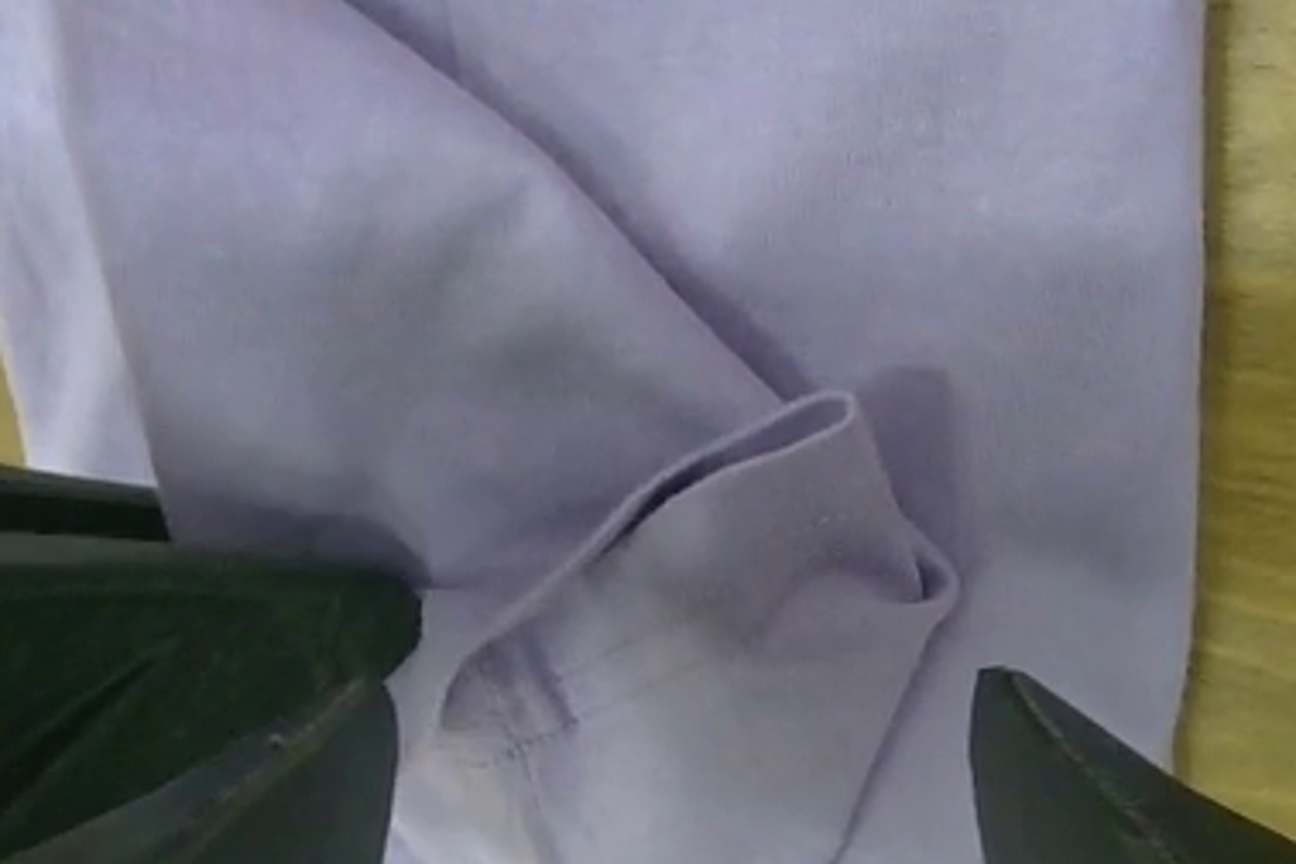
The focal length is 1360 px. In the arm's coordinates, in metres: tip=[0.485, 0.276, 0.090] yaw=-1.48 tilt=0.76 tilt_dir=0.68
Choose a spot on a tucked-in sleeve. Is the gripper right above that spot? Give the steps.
Tucked-in sleeve: at (721, 608)
Going straight down, the gripper lands at: (787, 632)
Gap right in the image ≈ -0.009 m
Gap up in the image ≈ 0.003 m
Image right, in the arm's axes = (cos(yaw), sin(yaw)) = (cos(-1.48), sin(-1.48)) = (0.091, -0.996)
Image up, in the arm's axes = (-sin(yaw), cos(yaw)) = (0.996, 0.091)
Move = gap right · image right + gap up · image up = -0.009 · (0.091, -0.996) + 0.003 · (0.996, 0.091) = (0.002, 0.009) m
Goal = tip + move = (0.485, 0.276) + (0.002, 0.009) = (0.487, 0.285) m
Length of the move = √(0.002² + 0.009²) = 0.009 m
Lined up (within 0.02 m)? 0.009 < 0.02, so yes
